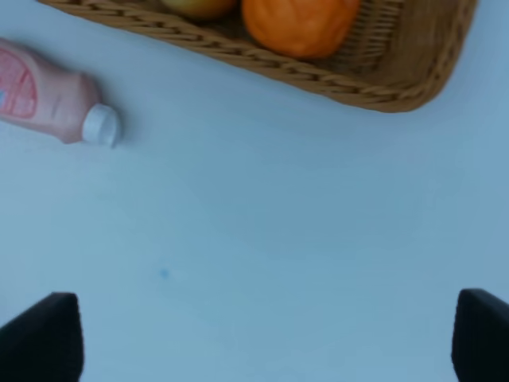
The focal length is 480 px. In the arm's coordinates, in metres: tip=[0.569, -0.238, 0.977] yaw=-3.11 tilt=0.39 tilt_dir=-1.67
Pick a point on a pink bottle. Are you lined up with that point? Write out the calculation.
Pink bottle: pixel (48, 104)
Spot straight below the gripper: (242, 232)
Error right in the picture ≈ -0.132 m
Error up in the picture ≈ 0.091 m
Picture right, in the arm's axes = (cos(yaw), sin(yaw)) = (cos(-3.11), sin(-3.11)) = (-1.000, -0.032)
Picture up, in the arm's axes = (-sin(yaw), cos(yaw)) = (0.032, -1.000)
Move = error right * picture right + error up * picture up = -0.132 * (-1.000, -0.032) + 0.091 * (0.032, -1.000) = (0.135, -0.087) m
Goal = tip + move = (0.569, -0.238) + (0.135, -0.087) = (0.704, -0.325) m
Distance to move = sqrt(0.135^2 + (-0.087)^2) = 0.161 m
Lined up (within 0.02 m)? 0.161 >= 0.02, so no
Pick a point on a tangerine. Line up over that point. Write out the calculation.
Tangerine: pixel (299, 24)
Spot straight below the gripper: (242, 232)
Error right in the picture ≈ 0.031 m
Error up in the picture ≈ 0.128 m
Picture right, in the arm's axes = (cos(yaw), sin(yaw)) = (cos(-3.11), sin(-3.11)) = (-1.000, -0.032)
Picture up, in the arm's axes = (-sin(yaw), cos(yaw)) = (0.032, -1.000)
Move = error right * picture right + error up * picture up = 0.031 * (-1.000, -0.032) + 0.128 * (0.032, -1.000) = (-0.027, -0.129) m
Goal = tip + move = (0.569, -0.238) + (-0.027, -0.129) = (0.542, -0.367) m
Distance to move = sqrt((-0.027)^2 + (-0.129)^2) = 0.132 m
Lined up to begin with (within 0.02 m)? 0.132 >= 0.02, so no
